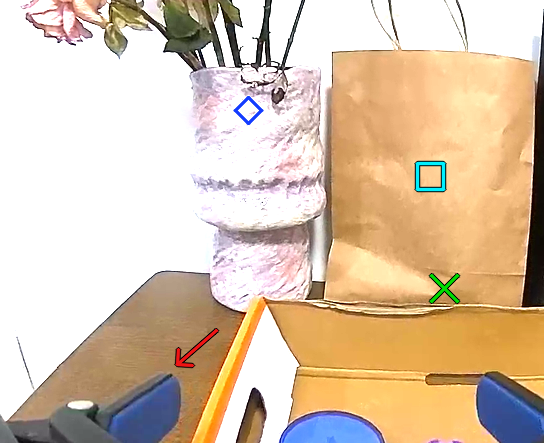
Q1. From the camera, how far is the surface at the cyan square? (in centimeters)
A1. 42.3 cm

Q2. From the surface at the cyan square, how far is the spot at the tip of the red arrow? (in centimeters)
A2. 28.8 cm

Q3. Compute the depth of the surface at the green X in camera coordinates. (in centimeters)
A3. 42.9 cm

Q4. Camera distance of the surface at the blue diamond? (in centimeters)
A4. 38.9 cm

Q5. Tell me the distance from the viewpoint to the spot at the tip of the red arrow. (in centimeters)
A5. 38.2 cm

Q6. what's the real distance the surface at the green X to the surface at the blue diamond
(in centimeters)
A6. 25.1 cm

